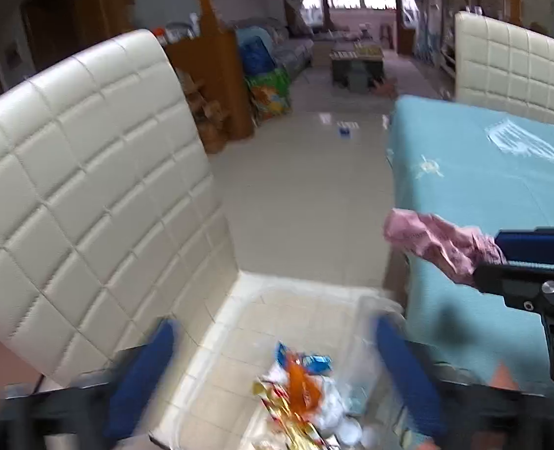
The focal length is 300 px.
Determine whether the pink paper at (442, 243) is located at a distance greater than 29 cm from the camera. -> no
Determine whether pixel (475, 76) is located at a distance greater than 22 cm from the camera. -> yes
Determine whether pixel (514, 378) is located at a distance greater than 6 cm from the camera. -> yes
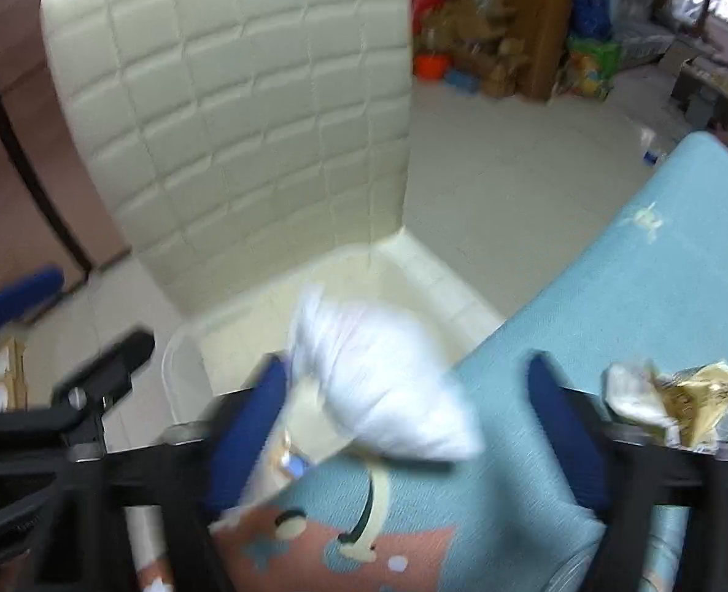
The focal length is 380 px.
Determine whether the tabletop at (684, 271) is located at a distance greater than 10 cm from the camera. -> yes
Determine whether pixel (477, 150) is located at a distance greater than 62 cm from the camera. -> yes
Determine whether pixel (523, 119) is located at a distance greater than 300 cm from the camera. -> no
